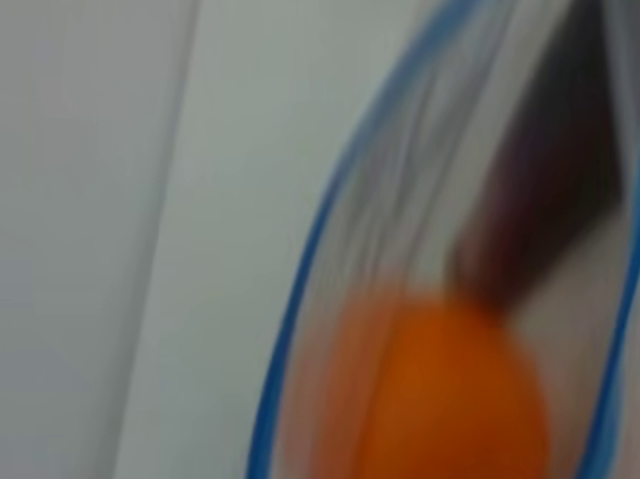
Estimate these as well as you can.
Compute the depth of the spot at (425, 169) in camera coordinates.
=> 402 mm
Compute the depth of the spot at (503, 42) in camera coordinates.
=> 384 mm
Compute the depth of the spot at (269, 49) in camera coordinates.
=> 471 mm
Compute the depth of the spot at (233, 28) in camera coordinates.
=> 490 mm
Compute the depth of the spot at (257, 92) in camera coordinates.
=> 473 mm
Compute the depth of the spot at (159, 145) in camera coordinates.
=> 521 mm
